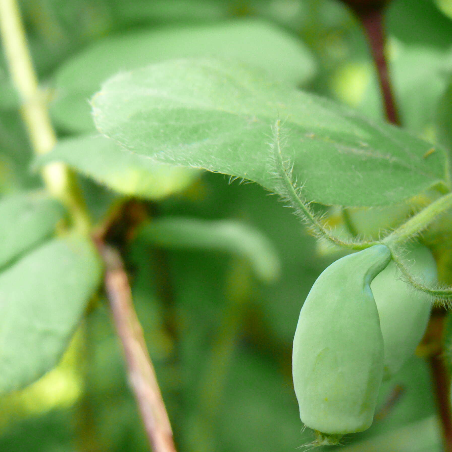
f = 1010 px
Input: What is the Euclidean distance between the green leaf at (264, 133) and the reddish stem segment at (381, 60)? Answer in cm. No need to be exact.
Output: 4
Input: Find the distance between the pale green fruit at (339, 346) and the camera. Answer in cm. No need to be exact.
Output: 8
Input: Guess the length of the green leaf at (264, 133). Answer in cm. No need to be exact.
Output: 3
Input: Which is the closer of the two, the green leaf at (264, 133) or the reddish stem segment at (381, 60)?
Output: green leaf
